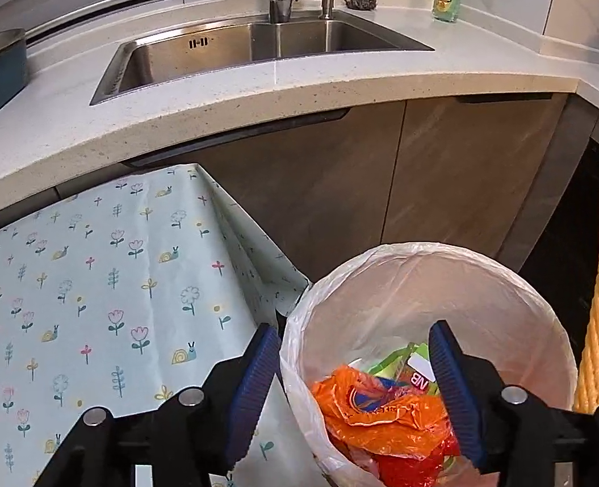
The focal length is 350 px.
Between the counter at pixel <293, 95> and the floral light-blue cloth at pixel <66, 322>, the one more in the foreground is the floral light-blue cloth.
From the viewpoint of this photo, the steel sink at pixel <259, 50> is 763 mm away.
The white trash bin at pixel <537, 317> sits 263 mm from the camera.
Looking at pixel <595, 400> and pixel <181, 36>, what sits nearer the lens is pixel <595, 400>.
